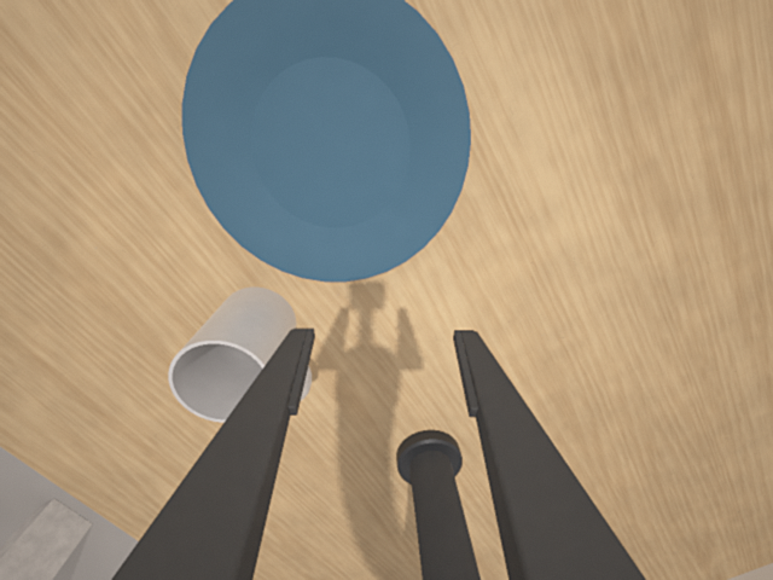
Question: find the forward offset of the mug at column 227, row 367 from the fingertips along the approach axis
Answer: About 15.6cm, forward only.

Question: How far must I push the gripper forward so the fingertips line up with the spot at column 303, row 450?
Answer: It's 16.1cm.

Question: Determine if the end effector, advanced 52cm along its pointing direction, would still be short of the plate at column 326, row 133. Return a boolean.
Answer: false

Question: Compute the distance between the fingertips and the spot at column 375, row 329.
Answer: Distance is 29.2cm.

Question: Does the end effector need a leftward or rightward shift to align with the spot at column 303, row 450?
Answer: Easy: left.

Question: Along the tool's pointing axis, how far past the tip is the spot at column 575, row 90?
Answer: Around 28.4cm forward.

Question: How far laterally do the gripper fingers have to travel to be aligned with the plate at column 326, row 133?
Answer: I'd say 5.6cm to the left.

